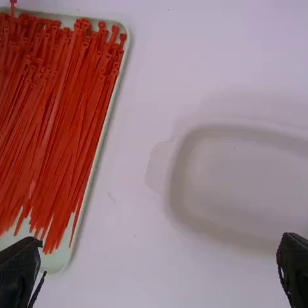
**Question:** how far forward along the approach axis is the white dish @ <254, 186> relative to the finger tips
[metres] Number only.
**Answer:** 0.193

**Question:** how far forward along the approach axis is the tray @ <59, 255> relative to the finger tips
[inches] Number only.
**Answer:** 7.5

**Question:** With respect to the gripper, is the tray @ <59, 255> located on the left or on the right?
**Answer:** left

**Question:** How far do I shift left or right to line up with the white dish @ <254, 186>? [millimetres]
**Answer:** right: 117

